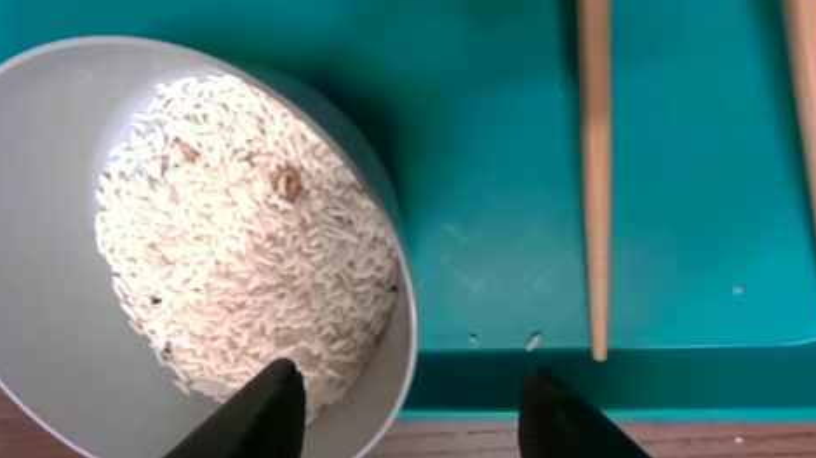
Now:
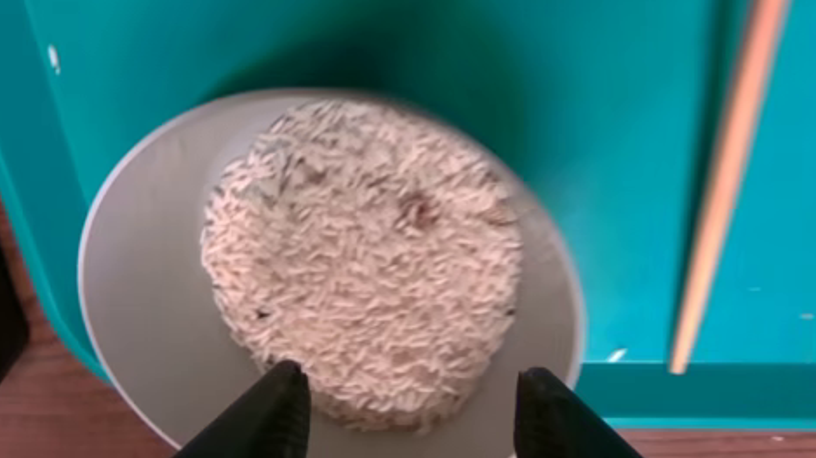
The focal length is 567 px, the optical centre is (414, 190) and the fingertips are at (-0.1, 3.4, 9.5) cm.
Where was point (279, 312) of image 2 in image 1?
[169, 296]
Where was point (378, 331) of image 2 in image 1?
[260, 312]
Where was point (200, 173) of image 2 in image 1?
[86, 154]
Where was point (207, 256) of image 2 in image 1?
[103, 243]
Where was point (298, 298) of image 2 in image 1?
[184, 281]
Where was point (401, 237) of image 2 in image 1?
[274, 212]
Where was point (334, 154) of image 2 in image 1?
[206, 129]
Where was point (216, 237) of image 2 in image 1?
[110, 223]
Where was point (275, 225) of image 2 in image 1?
[160, 206]
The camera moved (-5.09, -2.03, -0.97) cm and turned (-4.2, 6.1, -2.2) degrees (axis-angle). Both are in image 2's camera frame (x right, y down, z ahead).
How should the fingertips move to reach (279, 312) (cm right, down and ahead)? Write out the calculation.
Match in image 1: (169, 296)
Lens distortion: small
With the camera's turn undone = (169, 296) rotated by (4.2, -6.1, 2.2) degrees = (93, 247)
Shift in x = 93 − 279 = -186 px
Pixels from centre = 93 − 414 = -321 px
Depth = (focal length × move right − pixels from centre × move ahead) / shift = (567 × (-5.09) − (-321) × (-0.97)) / (-186) = (-2886.03 − 311.37) / (-186) = -3197.4 / (-186) = 17.2 cm
Right of the camera = (x − centre x) × depth / focal length = (279 − 414) × 17.2 / 567 = -4.1 cm
Down from the camera = (y − centre y) × depth / focal length = (312 − 190) × 17.2 / 567 = 3.7 cm
From the fingertips = (right, down, depth) − fingertips = (-4.1, 3.7, 17.2) − (-0.1, 3.4, 9.5) = (-4.0, 0.3, 7.7) cm
Is that point where the fingertips would close? no
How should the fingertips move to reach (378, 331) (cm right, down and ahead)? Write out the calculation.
Match in image 1: (260, 312)
Lens distortion: small
With the camera's turn undone = (260, 312) rotated by (4.2, -6.1, 2.2) degrees = (191, 265)
Shift in x = 191 − 378 = -187 px
Pixels from centre = 191 − 414 = -223 px
Depth = (focal length × move right − pixels from centre × move ahead) / shift = (567 × (-5.09) − (-223) × (-0.97)) / (-187) = (-2886.03 − 216.31) / (-187) = -3102.34 / (-187) = 16.6 cm
Right of the camera = (x − centre x) × depth / focal length = (378 − 414) × 16.6 / 567 = -1.1 cm
Down from the camera = (y − centre y) × depth / focal length = (331 − 190) × 16.6 / 567 = 4.1 cm
From the fingertips = (right, down, depth) − fingertips = (-1.1, 4.1, 16.6) − (-0.1, 3.4, 9.5) = (-1.0, 0.7, 7.1) cm
Is that point where the fingertips would close? no
